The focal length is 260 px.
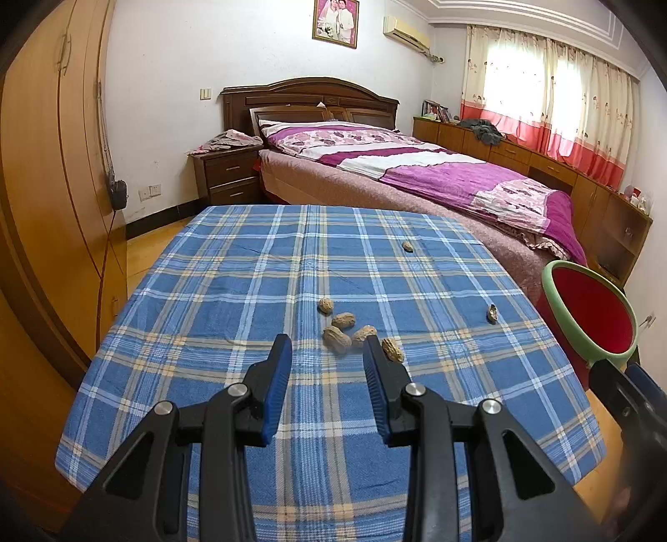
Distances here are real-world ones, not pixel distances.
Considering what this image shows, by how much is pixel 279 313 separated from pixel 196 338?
0.312ft

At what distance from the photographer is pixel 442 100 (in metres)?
2.846

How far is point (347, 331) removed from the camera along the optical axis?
25.7cm

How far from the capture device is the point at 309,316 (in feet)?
0.885

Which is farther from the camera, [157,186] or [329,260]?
[157,186]

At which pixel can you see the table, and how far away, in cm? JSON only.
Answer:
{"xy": [458, 361], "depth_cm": 22.5}

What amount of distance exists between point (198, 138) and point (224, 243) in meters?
1.732

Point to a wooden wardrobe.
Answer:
[46,188]

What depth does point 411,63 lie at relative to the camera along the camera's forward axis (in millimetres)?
2430

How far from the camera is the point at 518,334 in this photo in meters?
0.252

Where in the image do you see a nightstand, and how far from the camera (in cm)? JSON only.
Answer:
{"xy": [227, 175], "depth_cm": 155.4}

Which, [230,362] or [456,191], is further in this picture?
[456,191]

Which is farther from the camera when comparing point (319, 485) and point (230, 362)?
point (230, 362)

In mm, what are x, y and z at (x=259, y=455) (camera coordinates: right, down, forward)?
(-52, 132, 150)

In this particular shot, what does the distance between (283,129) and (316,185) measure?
2.676 ft

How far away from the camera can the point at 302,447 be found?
0.158m

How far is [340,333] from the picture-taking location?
0.237 meters

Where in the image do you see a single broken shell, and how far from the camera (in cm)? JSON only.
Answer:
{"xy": [492, 314], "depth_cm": 27.4}

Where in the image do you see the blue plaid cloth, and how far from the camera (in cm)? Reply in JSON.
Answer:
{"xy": [234, 292], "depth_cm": 29.4}

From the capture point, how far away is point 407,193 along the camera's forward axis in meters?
0.963

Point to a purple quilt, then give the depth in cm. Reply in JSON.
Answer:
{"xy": [438, 175], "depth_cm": 98.4}

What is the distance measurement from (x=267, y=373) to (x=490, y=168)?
2.145 meters

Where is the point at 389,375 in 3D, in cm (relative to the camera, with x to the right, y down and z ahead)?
(2.2, 3.6, 8.6)
